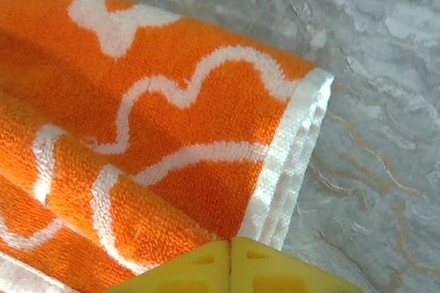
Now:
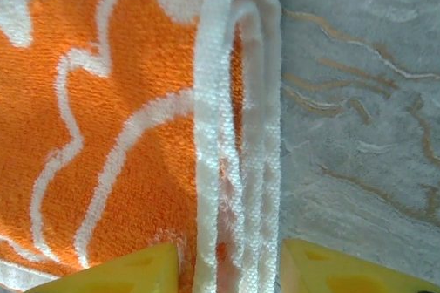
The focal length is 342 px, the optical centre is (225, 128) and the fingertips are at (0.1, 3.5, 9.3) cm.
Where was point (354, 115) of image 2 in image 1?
[355, 201]
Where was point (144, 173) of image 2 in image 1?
[181, 193]
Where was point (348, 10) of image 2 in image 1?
[372, 128]
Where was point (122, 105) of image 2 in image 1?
[187, 134]
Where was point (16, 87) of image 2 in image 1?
[82, 82]
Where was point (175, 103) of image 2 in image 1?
[247, 150]
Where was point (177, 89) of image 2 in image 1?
[253, 140]
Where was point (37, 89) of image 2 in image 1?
[102, 91]
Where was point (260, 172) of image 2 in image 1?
[275, 223]
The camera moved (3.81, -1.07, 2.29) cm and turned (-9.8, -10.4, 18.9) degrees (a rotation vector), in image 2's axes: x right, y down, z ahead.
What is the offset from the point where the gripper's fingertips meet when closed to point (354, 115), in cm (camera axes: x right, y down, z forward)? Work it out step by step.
In image 1: (355, 201)
Lens distortion: small
Without the rotation = (355, 201) rotated by (9.8, 10.4, -18.9) degrees = (438, 86)
Shift in x = 438 − 354 = 84 px
Pixels from centre = 438 − 225 = 213 px
Depth = (focal length × move right − pixels from centre × move ahead) ÷ shift = (342 × 3.81 − 213 × 2.29) ÷ 84 = (1303.02 − 487.77) ÷ 84 = 815.25 ÷ 84 = 9.7 cm
Right of the camera = (x − centre x) × depth ÷ focal length = (354 − 225) × 9.7 ÷ 342 = 3.7 cm
Down from the camera = (y − centre y) × depth ÷ focal length = (115 − 128) × 9.7 ÷ 342 = -0.4 cm
From the fingertips = (right, down, depth) − fingertips = (3.7, -0.4, 9.7) − (0.1, 3.5, 9.3) = (3.6, -3.9, 0.4) cm
Between the fingers? no
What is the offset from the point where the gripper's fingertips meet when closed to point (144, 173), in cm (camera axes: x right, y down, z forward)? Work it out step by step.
In image 1: (181, 193)
Lens distortion: small
Without the rotation = (181, 193) rotated by (9.8, 10.4, -18.9) degrees = (256, 135)
Shift in x = 256 − 144 = 112 px
Pixels from centre = 256 − 225 = 31 px
Depth = (focal length × move right − pixels from centre × move ahead) ÷ shift = (342 × 3.81 − 31 × 2.29) ÷ 112 = (1303.02 − 70.99) ÷ 112 = 1232.03 ÷ 112 = 11.0 cm
Right of the camera = (x − centre x) × depth ÷ focal length = (144 − 225) × 11.0 ÷ 342 = -2.6 cm
Down from the camera = (y − centre y) × depth ÷ focal length = (173 − 128) × 11.0 ÷ 342 = 1.4 cm
From the fingertips = (right, down, depth) − fingertips = (-2.6, 1.4, 11.0) − (0.1, 3.5, 9.3) = (-2.7, -2.1, 1.7) cm
Between the fingers? no
